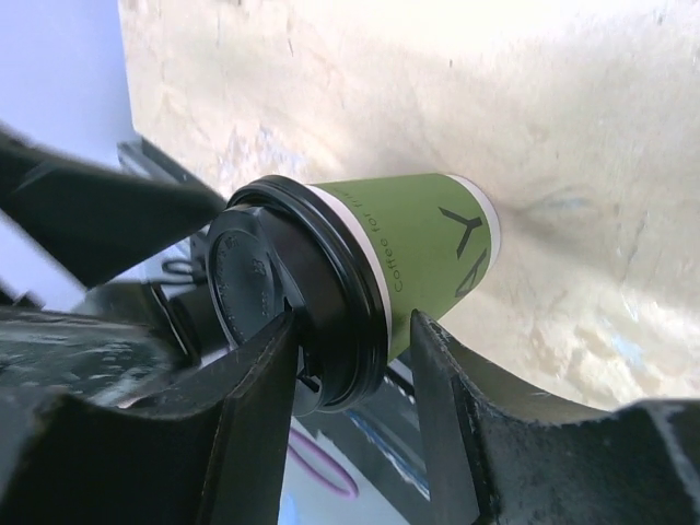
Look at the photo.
**Tell which is farther away: the surface at (302, 102) or the surface at (189, 166).**
the surface at (189, 166)

**how far is the surface at (120, 206) from the surface at (485, 113) in real life
Use m.**
about 0.164 m

**Depth of the surface at (598, 245) from the viewer? Use m.**
about 0.180 m

**How much distance lies between the surface at (302, 102) and the surface at (189, 166), point to point? Use m.**
about 0.194 m

**Which has more distance from the camera: the surface at (149, 286) or the surface at (71, 139)?**
the surface at (71, 139)

